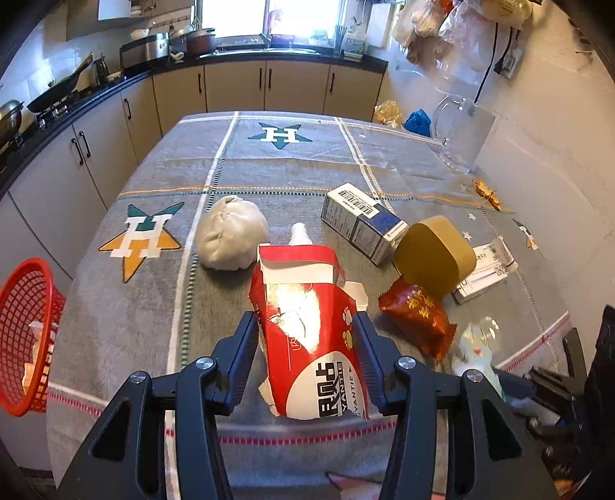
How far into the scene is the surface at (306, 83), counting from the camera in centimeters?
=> 112.4cm or so.
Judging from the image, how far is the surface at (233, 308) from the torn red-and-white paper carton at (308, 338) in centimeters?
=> 8.8cm or so.
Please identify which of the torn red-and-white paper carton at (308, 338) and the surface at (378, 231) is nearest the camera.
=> The torn red-and-white paper carton at (308, 338) is nearer.
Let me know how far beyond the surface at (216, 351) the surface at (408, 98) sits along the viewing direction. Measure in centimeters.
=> Roughly 79.8cm farther from the camera.
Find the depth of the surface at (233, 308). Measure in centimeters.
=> 17.0cm, roughly.
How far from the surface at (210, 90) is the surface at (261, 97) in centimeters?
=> approx 32.0cm
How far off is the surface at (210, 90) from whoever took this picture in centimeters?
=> Approximately 107.8cm.
